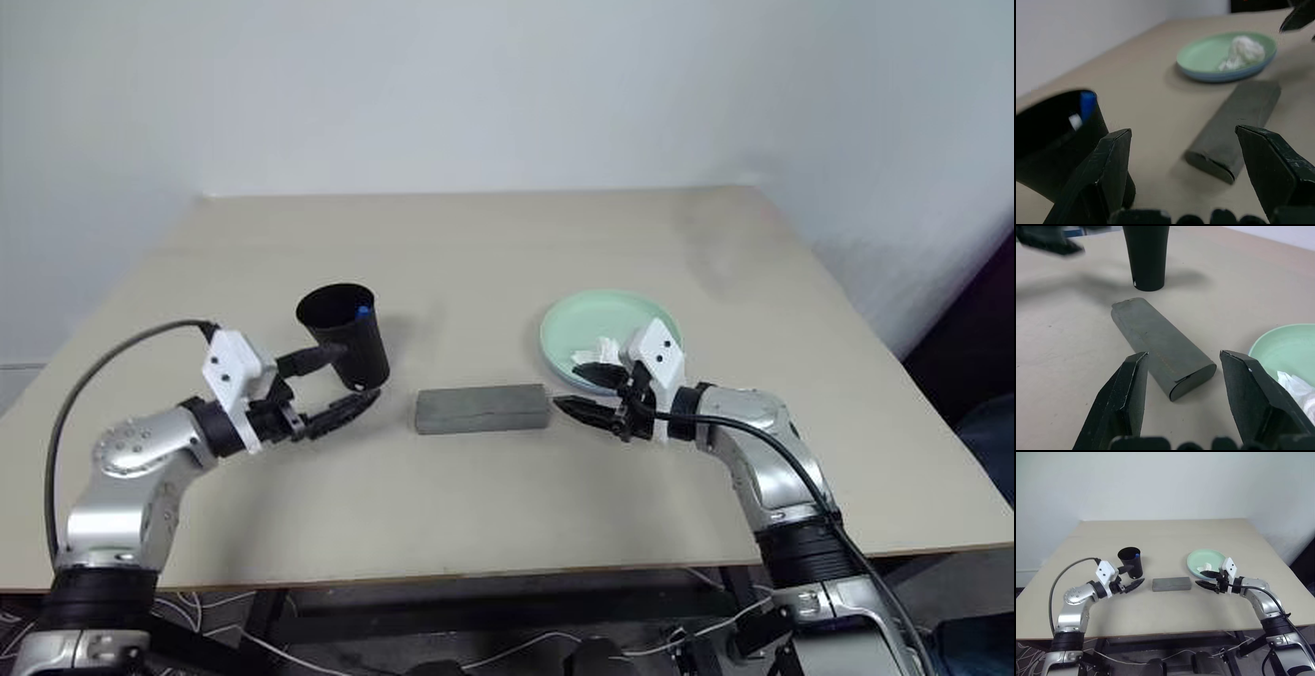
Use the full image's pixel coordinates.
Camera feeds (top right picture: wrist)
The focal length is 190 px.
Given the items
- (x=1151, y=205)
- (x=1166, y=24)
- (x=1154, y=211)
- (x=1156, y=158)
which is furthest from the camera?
(x=1166, y=24)

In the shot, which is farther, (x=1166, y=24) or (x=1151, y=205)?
(x=1166, y=24)

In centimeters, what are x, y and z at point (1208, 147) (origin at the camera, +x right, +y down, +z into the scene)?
(4.5, 3.6, 19.1)

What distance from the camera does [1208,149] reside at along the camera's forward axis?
0.189 m

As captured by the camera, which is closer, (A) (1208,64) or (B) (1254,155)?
(B) (1254,155)

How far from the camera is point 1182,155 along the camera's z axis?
0.214 m

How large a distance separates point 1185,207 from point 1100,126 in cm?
10.5

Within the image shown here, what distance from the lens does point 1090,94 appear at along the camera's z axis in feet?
0.495

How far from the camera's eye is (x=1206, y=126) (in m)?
0.220

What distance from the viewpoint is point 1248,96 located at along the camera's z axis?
0.802 feet

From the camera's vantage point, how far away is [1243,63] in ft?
1.098

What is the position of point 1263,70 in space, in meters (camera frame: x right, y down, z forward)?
(0.168, -0.074, 0.311)

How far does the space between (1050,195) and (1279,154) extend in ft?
0.456

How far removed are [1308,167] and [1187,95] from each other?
0.249m

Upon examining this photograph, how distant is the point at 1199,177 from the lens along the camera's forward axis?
0.614 ft

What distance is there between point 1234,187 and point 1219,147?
0.128 feet

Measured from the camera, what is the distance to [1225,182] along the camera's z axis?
17.7cm
